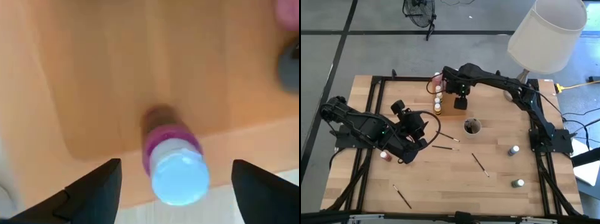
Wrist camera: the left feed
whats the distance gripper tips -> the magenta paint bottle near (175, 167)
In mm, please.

3 mm

